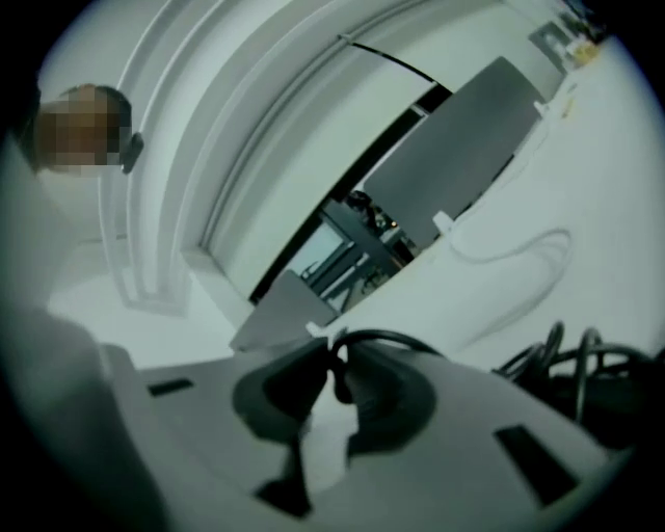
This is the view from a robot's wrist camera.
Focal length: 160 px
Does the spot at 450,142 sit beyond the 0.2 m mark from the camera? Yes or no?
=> yes
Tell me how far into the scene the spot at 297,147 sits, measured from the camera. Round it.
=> 0.68 m
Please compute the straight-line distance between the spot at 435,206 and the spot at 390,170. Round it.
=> 0.15 m
